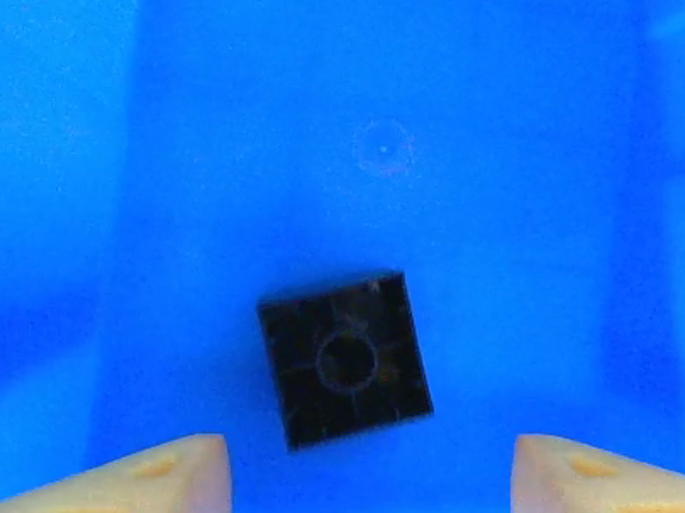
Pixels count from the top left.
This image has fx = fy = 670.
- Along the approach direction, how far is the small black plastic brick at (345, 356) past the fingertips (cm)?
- About 4.9 centimetres.
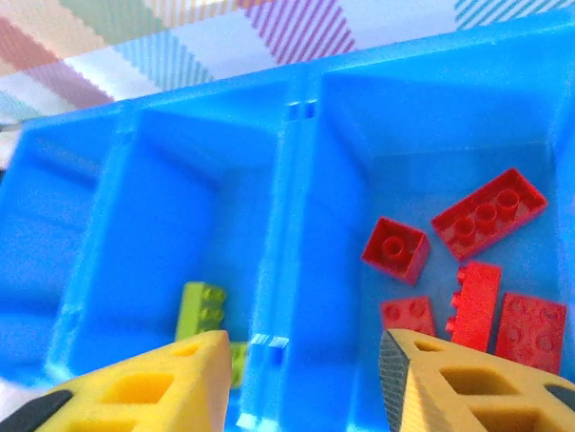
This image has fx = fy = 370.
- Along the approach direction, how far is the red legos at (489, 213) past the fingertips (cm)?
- About 15.4 centimetres.
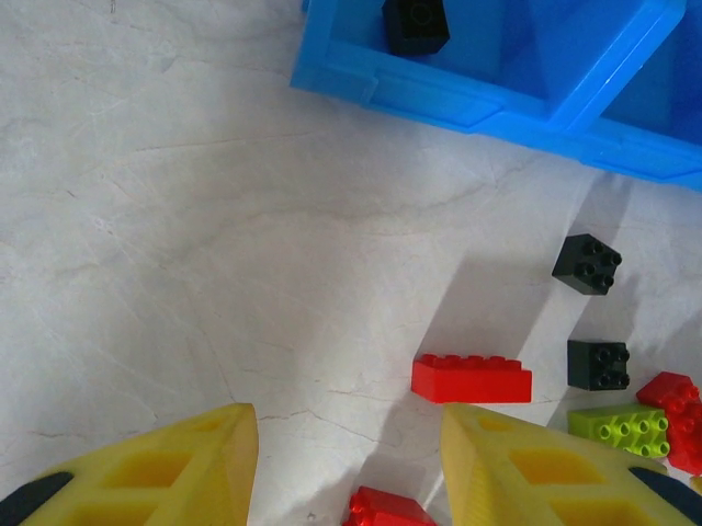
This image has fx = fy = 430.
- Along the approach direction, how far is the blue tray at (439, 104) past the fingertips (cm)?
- About 18.9 centimetres.
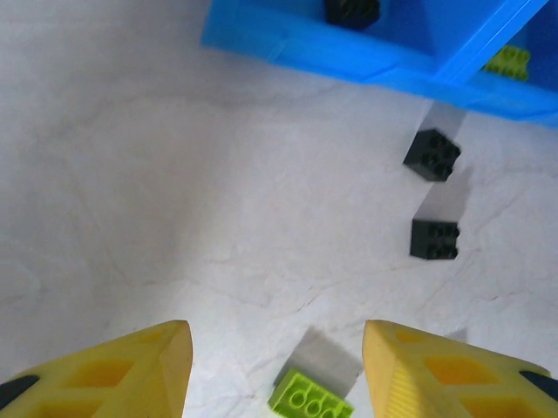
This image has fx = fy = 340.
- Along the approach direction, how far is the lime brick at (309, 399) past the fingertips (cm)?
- About 9.6 centimetres.
